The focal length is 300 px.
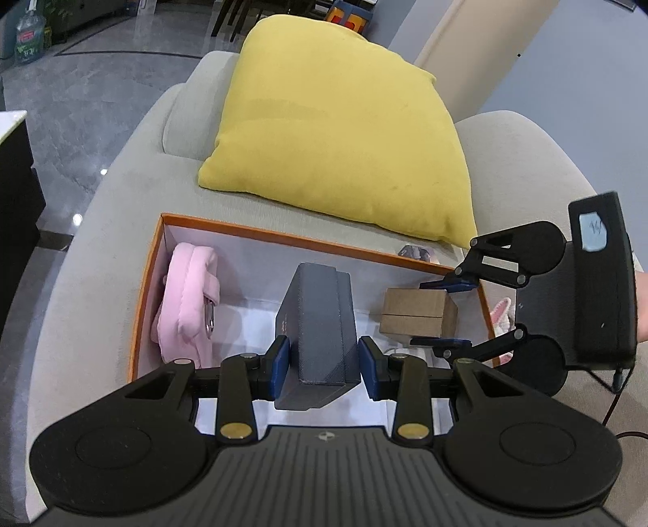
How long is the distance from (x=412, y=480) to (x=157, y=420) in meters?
0.06

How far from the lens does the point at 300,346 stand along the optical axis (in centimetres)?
13.2

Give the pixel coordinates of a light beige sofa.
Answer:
(122, 170)

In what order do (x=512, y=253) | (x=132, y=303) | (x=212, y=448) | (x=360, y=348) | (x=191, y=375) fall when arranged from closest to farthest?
(x=212, y=448)
(x=191, y=375)
(x=360, y=348)
(x=512, y=253)
(x=132, y=303)

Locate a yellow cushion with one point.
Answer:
(336, 134)

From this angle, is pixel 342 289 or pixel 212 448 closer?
pixel 212 448

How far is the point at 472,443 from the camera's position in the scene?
0.05 m

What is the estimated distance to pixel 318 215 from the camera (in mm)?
412

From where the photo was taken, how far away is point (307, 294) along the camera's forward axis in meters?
0.15

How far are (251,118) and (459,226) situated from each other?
342mm

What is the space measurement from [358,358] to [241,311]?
0.17 metres

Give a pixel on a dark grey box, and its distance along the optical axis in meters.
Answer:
[320, 324], 0.142 meters

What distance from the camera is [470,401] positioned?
6.9 cm

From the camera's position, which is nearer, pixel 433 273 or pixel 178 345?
pixel 178 345

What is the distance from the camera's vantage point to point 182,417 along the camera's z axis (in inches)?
2.38

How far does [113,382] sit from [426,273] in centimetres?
31.9

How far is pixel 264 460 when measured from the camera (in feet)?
0.17

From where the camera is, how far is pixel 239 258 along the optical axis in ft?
0.78

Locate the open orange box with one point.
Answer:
(148, 284)

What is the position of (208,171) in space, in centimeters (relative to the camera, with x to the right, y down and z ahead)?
(-15.4, -13.1, 35.4)

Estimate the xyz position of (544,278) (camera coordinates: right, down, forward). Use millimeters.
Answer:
(140, 4, 159)
